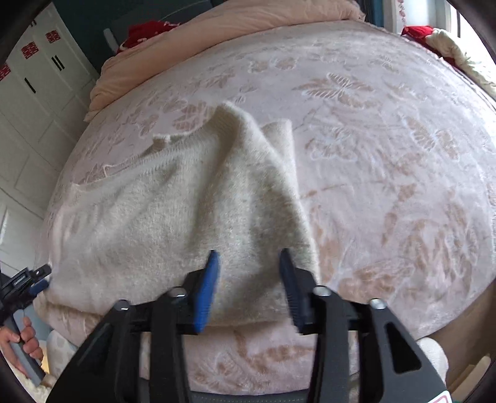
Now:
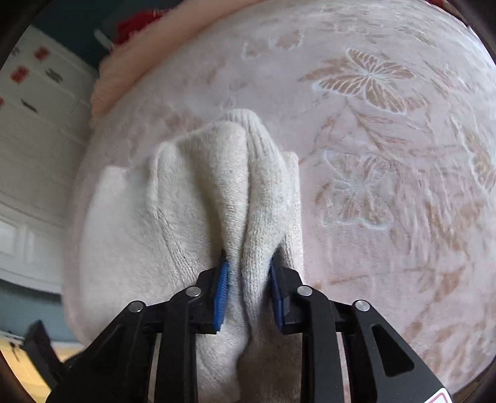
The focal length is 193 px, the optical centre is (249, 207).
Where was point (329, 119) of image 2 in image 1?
[312, 110]
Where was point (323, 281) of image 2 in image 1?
[318, 190]
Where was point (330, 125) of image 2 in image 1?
[313, 112]
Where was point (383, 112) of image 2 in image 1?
[348, 108]
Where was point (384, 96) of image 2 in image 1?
[349, 100]
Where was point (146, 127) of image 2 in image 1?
[159, 114]
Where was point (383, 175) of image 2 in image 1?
[348, 136]
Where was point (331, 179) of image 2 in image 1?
[315, 137]
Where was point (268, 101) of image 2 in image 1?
[271, 99]
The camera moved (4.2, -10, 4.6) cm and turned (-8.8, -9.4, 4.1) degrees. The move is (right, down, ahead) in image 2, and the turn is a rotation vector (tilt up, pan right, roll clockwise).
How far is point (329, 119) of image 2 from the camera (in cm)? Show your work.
Match in image 1: (312, 110)
Lens distortion: too large to triangulate
Depth by eye ≈ 15.3 cm
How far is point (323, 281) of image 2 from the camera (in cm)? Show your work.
Match in image 1: (318, 190)
Lens distortion: too large to triangulate
Depth by eye ≈ 11.5 cm
